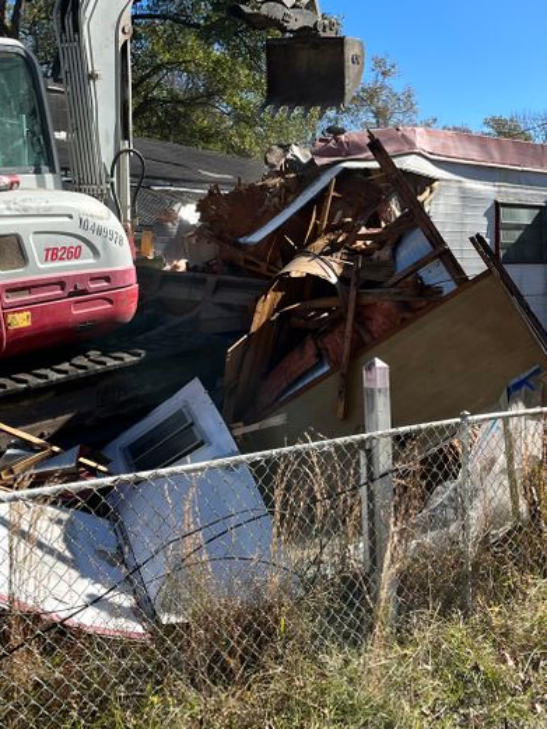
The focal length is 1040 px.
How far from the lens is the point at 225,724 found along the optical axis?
4.25 metres

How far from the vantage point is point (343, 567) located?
507 cm

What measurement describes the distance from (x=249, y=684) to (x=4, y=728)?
98 cm

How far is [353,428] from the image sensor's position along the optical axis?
307 inches

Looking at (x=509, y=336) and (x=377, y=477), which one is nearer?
(x=377, y=477)

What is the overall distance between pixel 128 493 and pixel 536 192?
695cm

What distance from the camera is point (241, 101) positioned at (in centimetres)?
2327

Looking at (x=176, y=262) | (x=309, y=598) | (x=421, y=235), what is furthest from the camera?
(x=176, y=262)

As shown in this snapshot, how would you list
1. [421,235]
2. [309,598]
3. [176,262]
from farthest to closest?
[176,262] → [421,235] → [309,598]

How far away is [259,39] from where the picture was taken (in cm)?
2207

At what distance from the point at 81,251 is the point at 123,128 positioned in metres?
1.77

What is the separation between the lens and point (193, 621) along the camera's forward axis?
4527mm

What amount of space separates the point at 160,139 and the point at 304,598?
69.3 ft

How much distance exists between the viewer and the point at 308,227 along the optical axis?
934cm

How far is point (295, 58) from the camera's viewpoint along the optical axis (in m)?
9.65

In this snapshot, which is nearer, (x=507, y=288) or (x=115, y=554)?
(x=115, y=554)

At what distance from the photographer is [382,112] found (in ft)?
176

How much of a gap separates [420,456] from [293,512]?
98 centimetres

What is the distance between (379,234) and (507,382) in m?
2.32

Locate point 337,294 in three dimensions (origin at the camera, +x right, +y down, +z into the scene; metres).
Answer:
(0.52, -0.57, 8.39)

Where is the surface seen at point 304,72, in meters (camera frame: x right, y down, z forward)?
(0.29, -2.75, 9.62)

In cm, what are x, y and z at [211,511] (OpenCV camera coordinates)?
(-33, 79, 578)
